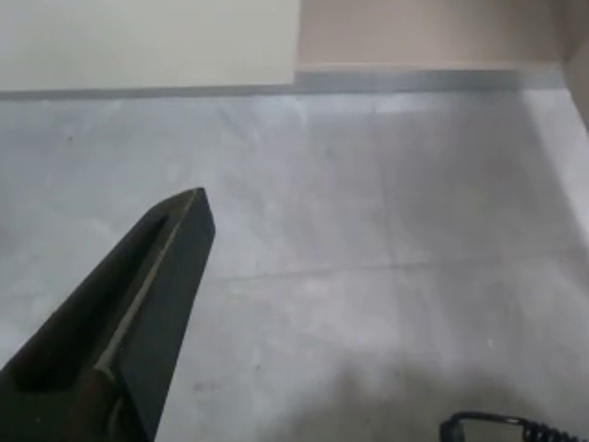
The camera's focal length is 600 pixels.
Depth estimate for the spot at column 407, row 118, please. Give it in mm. It's roughly 828 millimeters from the lens.
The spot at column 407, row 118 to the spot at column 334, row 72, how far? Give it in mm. About 154 millimeters.
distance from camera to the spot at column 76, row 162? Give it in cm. Roughly 78 centimeters.
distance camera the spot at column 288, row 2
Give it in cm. Approximately 59 centimeters.
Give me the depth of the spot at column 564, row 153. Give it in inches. Looks like 32 inches.
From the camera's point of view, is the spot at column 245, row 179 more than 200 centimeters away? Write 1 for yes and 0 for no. 0
